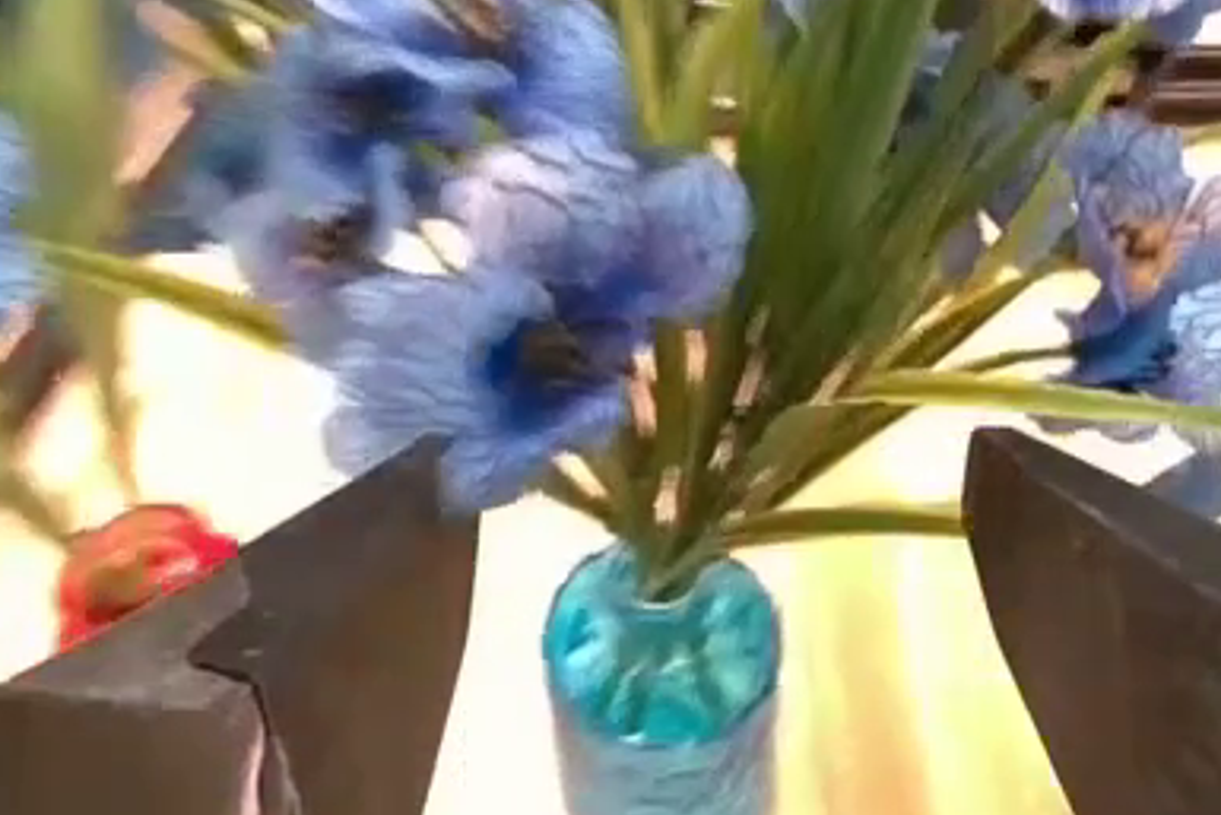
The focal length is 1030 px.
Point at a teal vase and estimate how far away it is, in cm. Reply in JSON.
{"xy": [664, 667], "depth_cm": 24.7}
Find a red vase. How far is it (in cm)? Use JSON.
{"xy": [156, 547], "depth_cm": 22.4}
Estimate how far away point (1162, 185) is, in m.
0.147
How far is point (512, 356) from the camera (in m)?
0.112
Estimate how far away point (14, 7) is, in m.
0.133
